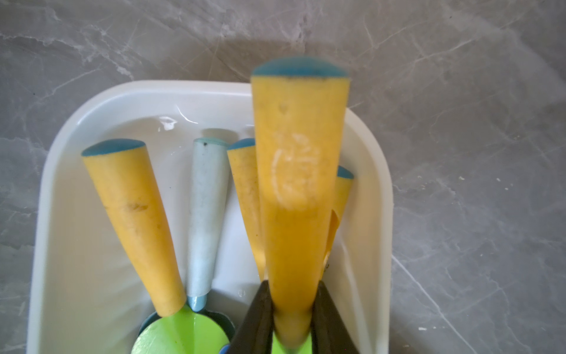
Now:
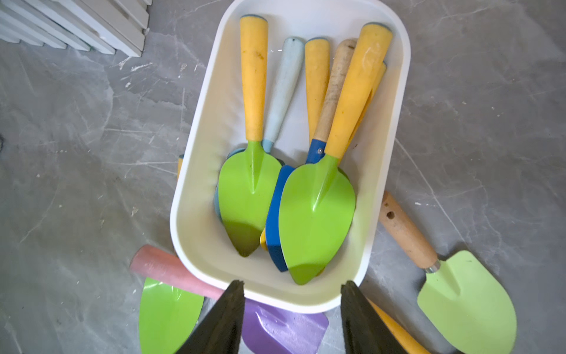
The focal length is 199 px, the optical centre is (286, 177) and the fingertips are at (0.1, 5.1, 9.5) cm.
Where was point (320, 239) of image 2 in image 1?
out of view
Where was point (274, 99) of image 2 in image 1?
[194, 237]
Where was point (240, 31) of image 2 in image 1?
[89, 176]
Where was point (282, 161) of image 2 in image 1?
[225, 320]
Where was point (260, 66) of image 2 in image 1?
[143, 221]
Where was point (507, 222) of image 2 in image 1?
[536, 331]
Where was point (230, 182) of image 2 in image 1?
out of view
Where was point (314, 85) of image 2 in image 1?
[249, 212]
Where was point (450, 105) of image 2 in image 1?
[444, 185]
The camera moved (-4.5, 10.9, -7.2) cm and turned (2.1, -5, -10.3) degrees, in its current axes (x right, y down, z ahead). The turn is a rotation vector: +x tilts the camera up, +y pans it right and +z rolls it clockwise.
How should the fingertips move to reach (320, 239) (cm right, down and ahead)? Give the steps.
Same point in image 1: out of view, so can't triangulate
Estimated depth ≈ 19.0 cm
Right of the camera ≈ 3.3 cm
Down from the camera ≈ 5.5 cm
From the fingertips = (right, down, depth) - fingertips = (3.3, 5.5, 19.0) - (0.1, 5.1, 9.5) = (3.2, 0.4, 9.5) cm
If I closed now, would that point be between the fingertips? no
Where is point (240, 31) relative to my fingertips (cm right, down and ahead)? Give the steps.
Same point in image 1: (89, 176)
Lens distortion: small, but non-square pixels can throw off triangulation
Estimated depth ≈ 18.0 cm
Right of the camera ≈ -4.2 cm
Down from the camera ≈ -12.4 cm
From the fingertips = (right, down, depth) - fingertips = (-4.2, -12.4, 18.0) - (0.1, 5.1, 9.5) = (-4.3, -17.5, 8.5) cm
If I closed now, would that point be between the fingertips? no
